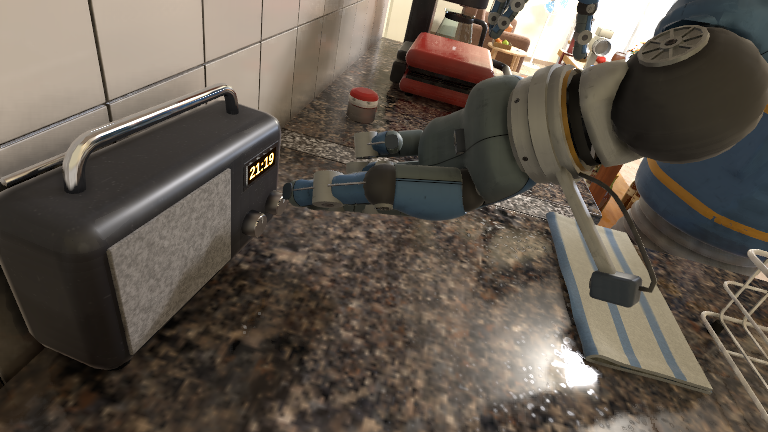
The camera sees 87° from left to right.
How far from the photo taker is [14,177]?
26.1cm

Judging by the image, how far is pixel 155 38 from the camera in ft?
1.24

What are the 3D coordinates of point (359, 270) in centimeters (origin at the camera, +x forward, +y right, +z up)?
(49.5, -3.0, -6.6)

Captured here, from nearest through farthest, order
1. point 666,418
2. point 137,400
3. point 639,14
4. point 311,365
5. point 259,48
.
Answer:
point 137,400, point 311,365, point 666,418, point 259,48, point 639,14

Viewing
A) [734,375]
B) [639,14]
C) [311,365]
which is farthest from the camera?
[639,14]

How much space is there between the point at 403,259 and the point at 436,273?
0.05 metres

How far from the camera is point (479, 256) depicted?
569 mm

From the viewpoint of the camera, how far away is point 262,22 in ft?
1.90

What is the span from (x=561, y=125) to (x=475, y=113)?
0.08 metres

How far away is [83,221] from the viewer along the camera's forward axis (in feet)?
0.83

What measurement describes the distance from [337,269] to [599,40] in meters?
2.33

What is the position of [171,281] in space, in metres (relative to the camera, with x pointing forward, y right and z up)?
(0.336, -0.175, -0.054)

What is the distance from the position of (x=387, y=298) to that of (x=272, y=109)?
1.367 feet

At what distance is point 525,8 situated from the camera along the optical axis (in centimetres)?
655.7

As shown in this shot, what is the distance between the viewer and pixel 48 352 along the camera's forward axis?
1.105 feet

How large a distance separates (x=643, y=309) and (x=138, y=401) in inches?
22.57

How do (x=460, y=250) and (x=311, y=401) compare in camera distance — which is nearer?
(x=311, y=401)

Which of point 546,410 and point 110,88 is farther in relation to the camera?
point 546,410

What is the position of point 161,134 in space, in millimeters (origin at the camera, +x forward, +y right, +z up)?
(354, -193, 71)

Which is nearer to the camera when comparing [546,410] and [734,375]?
[546,410]

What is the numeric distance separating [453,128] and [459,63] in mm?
704

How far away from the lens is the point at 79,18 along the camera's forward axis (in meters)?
0.29

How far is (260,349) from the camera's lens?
380mm
